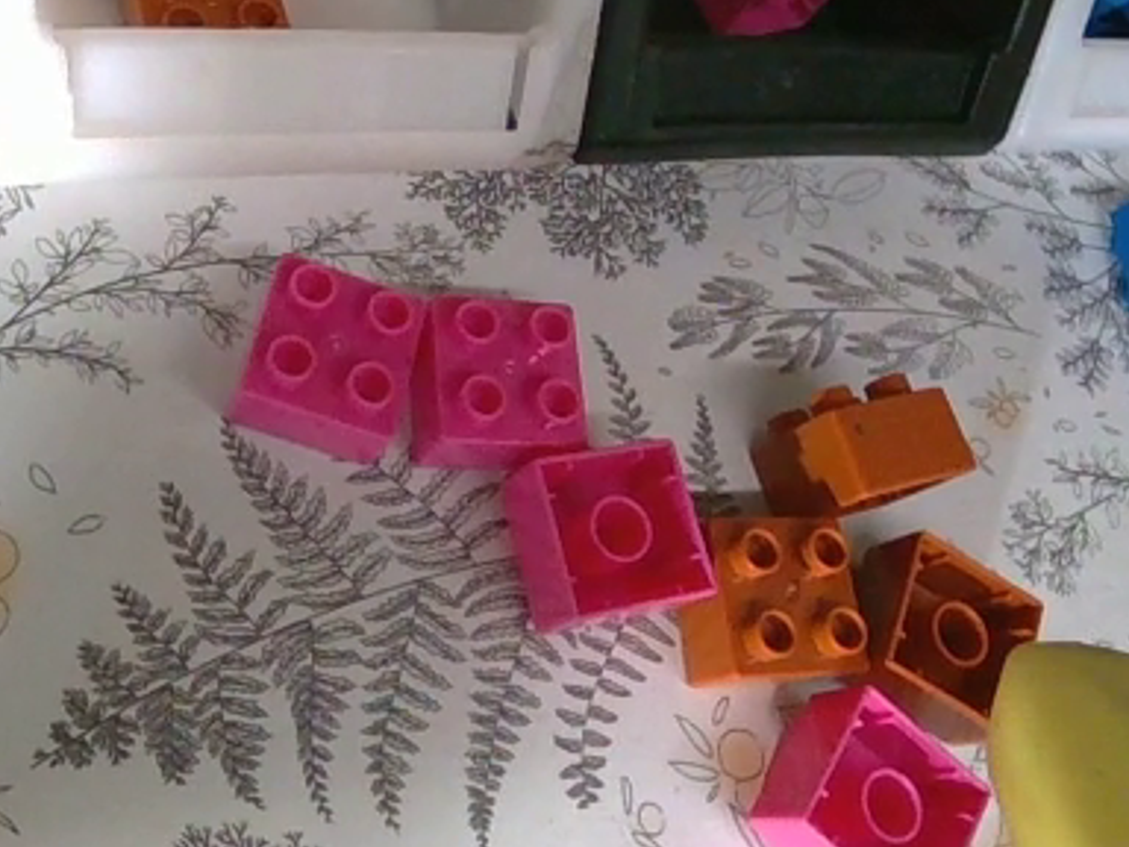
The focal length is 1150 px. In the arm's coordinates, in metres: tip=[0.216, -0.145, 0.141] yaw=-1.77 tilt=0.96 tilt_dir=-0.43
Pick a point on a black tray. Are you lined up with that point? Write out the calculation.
Black tray: pixel (801, 98)
Going straight down, the gripper lands at: (200, 801)
Error right in the picture ~ 0.121 m
Error up in the picture ~ 0.147 m
Picture right, in the arm's axes = (cos(yaw), sin(yaw)) = (cos(-1.77), sin(-1.77)) = (-0.198, -0.980)
Picture up, in the arm's axes = (-sin(yaw), cos(yaw)) = (0.980, -0.198)
Move = error right * picture right + error up * picture up = 0.121 * (-0.198, -0.980) + 0.147 * (0.980, -0.198) = (0.120, -0.148) m
New position = tip + move = (0.216, -0.145) + (0.120, -0.148) = (0.336, -0.293) m
Length of the move = sqrt(0.120**2 + (-0.148)**2) = 0.191 m
Lined up (within 0.02 m)? 0.191 >= 0.02, so no
